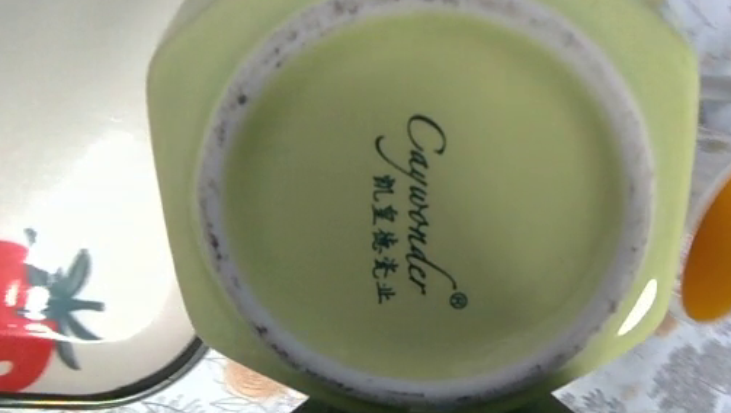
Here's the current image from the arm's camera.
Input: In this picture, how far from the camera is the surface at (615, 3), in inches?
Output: 2.7 in
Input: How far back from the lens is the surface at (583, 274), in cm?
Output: 7.6 cm
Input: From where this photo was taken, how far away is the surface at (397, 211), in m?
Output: 0.077 m
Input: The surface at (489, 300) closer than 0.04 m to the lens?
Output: nope
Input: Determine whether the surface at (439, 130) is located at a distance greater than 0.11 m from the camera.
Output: nope
